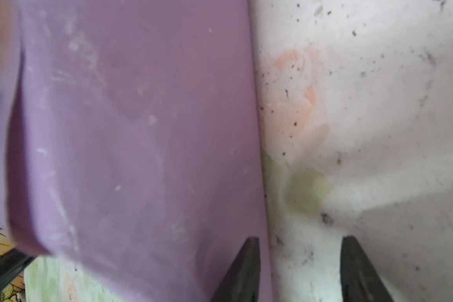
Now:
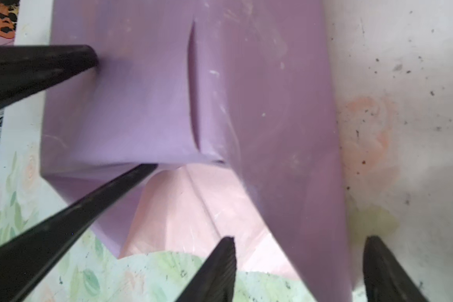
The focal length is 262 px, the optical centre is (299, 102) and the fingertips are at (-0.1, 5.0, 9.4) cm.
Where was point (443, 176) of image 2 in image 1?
[372, 128]
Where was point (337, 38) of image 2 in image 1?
out of view
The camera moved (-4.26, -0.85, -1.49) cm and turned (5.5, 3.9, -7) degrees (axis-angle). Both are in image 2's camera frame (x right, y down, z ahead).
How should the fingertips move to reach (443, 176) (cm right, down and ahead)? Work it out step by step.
In image 1: (372, 128)
Lens distortion: small
Corrected for the turn = (372, 128) rotated by (-5.5, -3.9, 7) degrees = (349, 161)
Disparity in x = 349 - 443 = -94 px
Pixels from centre = 349 - 299 = 50 px
Depth = (focal length * move right - pixels from centre * move ahead) / disparity = (262 * (-4.26) - 50 * (-1.49)) / (-94) = (-1116.12 - (-74.5)) / (-94) = -1041.62 / (-94) = 11.1 cm
Right of the camera ~ 6.1 cm
Down from the camera ~ 3.0 cm
Offset = (right, down, depth) - fingertips = (6.1, 3.0, 11.1) - (-0.1, 5.0, 9.4) = (6.2, -2.0, 1.7) cm
Would closing now pinch that exact spot? no
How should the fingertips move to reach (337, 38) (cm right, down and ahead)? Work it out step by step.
In image 1: out of view, so can't triangulate
Estimated depth ~ 14.1 cm
Right of the camera ~ 2.1 cm
Down from the camera ~ -3.2 cm
Offset = (right, down, depth) - fingertips = (2.1, -3.2, 14.1) - (-0.1, 5.0, 9.4) = (2.2, -8.2, 4.7) cm
Would closing now pinch that exact spot? no
